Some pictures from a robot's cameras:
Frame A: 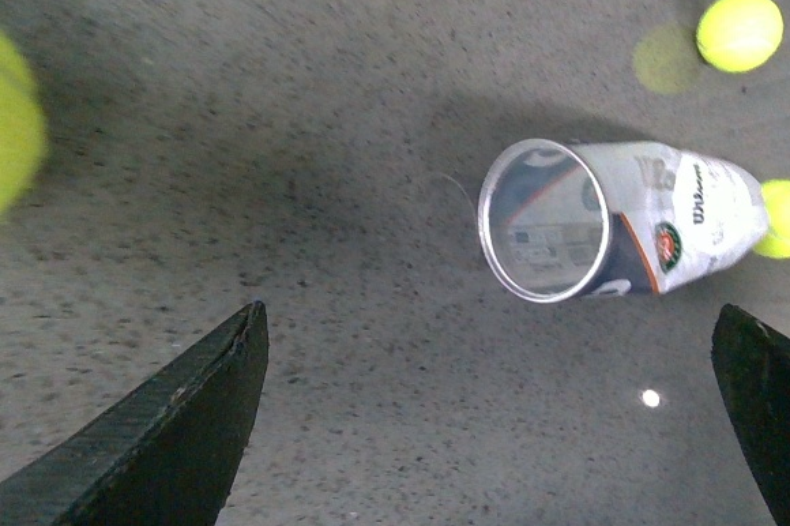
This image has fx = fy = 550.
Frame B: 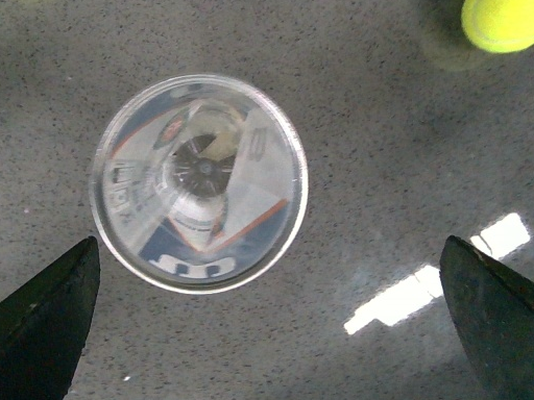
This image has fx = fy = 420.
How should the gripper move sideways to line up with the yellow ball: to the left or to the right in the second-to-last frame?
left

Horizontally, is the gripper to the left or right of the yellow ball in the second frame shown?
left

